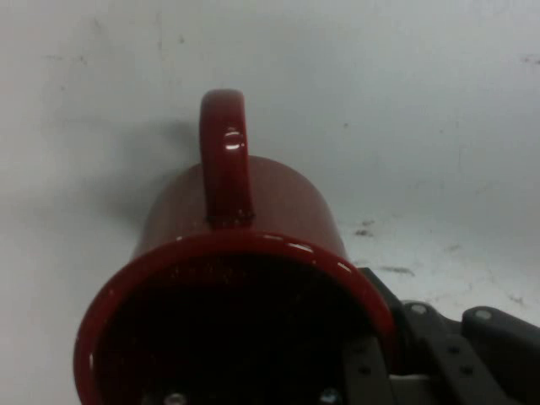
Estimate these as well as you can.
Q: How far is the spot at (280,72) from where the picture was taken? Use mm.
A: approximately 218 millimetres
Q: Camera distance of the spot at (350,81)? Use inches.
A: approximately 8.7 inches
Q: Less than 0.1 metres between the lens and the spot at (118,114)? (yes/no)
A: no
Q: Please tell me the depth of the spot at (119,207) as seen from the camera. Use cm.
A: approximately 24.1 centimetres
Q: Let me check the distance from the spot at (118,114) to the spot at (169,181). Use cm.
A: approximately 3.7 centimetres
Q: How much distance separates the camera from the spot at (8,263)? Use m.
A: approximately 0.252 metres
